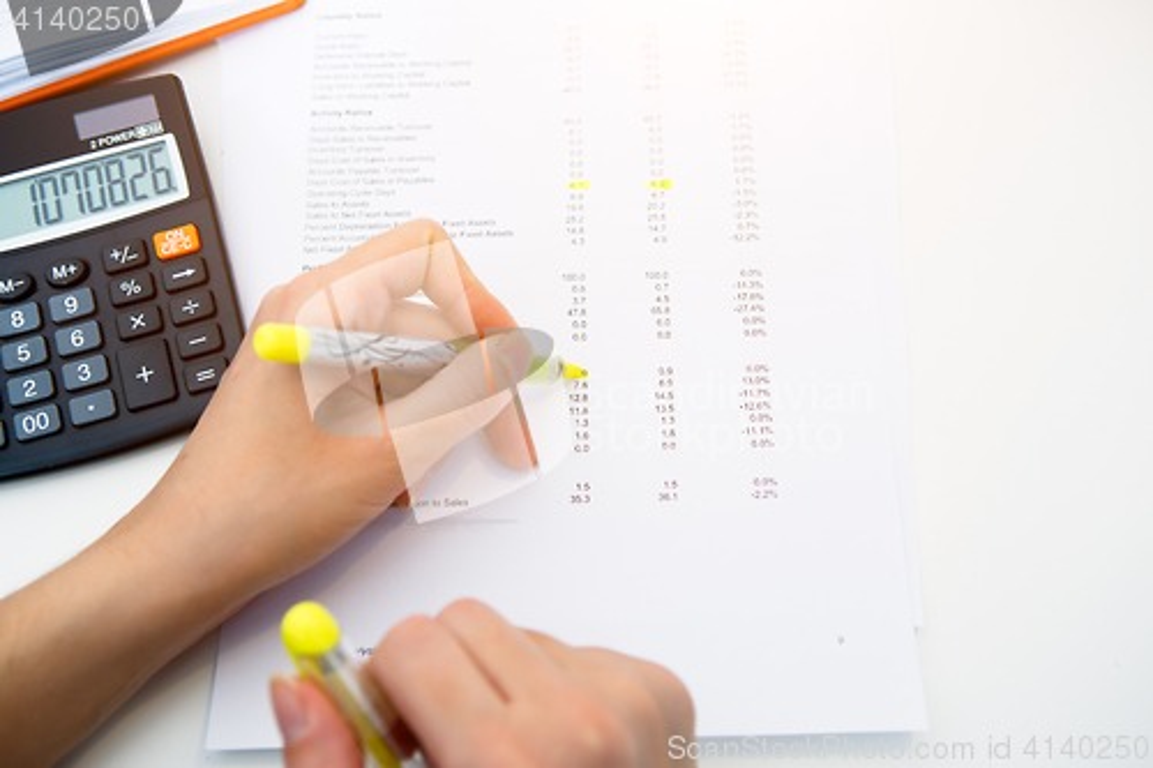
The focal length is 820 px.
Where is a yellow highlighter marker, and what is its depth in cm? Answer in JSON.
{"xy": [393, 351], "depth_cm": 24.3}
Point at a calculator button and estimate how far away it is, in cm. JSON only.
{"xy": [146, 374], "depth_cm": 26.8}
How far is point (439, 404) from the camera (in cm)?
24.1
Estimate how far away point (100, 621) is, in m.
0.231
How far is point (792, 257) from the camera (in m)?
0.288
